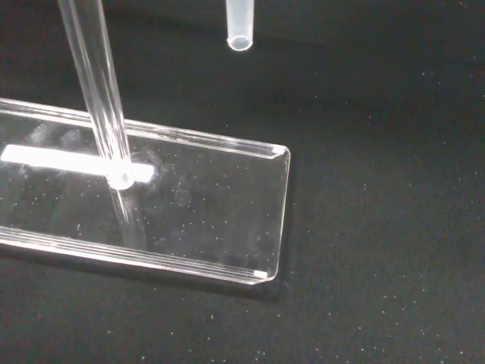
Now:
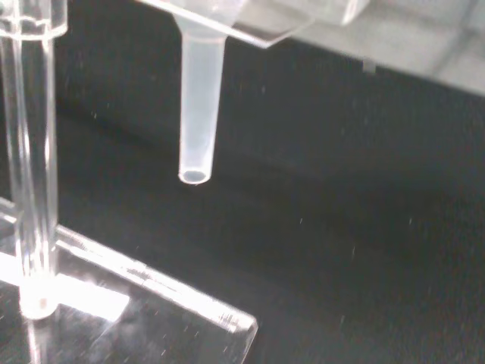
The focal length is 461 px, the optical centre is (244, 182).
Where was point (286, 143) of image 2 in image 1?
[289, 11]
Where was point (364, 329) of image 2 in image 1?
[385, 196]
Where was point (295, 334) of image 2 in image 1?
[324, 212]
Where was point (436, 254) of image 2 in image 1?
[450, 107]
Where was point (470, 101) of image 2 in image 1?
out of view
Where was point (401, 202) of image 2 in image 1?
[413, 57]
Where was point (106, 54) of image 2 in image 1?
out of view
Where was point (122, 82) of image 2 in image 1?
out of view
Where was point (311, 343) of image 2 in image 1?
[339, 218]
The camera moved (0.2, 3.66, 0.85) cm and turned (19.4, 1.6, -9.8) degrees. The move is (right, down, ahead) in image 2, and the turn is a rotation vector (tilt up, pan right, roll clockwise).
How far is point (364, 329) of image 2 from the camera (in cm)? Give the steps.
Match in image 1: (385, 196)
Lens distortion: small
Corrected for the turn = (385, 196) rotated by (-19.4, -1.6, 9.8) degrees = (363, 384)
Shift in y = 384 - 329 = 55 px
Pixels from centre = 384 - 182 = 202 px
Depth = (focal length × move down - pixels from centre × move ahead) / shift = (461 × 3.66 - 202 × 0.85) / 55 = (1687.26 - 171.7) / 55 = 1515.56 / 55 = 27.6 cm
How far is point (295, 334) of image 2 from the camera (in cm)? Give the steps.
Match in image 1: (324, 212)
Lens distortion: small
Corrected for the turn = (324, 212) rotated by (-19.4, -1.6, 9.8) degrees = (296, 391)
Shift in y = 391 - 334 = 57 px
Pixels from centre = 391 - 182 = 209 px
Depth = (focal length × move down - pixels from centre × move ahead) / shift = (461 × 3.66 - 209 × 0.85) / 57 = (1687.26 - 177.65) / 57 = 1509.61 / 57 = 26.5 cm
